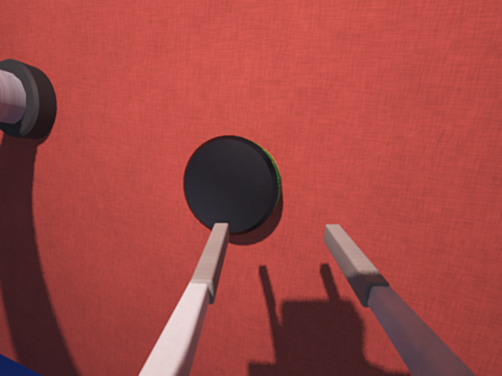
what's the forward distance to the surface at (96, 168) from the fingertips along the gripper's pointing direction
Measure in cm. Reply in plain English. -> The surface at (96, 168) lies ahead of the gripper tips, along the gripper axis, by 14.1 centimeters.
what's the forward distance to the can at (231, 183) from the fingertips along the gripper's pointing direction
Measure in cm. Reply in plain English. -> The can at (231, 183) lies ahead of the gripper tips, along the gripper axis, by 6.6 centimeters.
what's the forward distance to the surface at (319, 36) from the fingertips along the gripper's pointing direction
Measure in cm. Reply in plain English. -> The surface at (319, 36) lies ahead of the gripper tips, along the gripper axis, by 10.9 centimeters.
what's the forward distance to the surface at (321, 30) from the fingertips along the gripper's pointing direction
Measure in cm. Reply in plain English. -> The surface at (321, 30) lies ahead of the gripper tips, along the gripper axis, by 11.0 centimeters.
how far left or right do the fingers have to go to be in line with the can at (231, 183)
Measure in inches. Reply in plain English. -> Seen from the wrist camera, the can at (231, 183) is offset from the fingertips by 1.2 inches left.
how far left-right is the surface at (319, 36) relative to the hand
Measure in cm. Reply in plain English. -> The horizontal offset in the image from the tool tip to the surface at (319, 36) is 4.2 centimeters right.
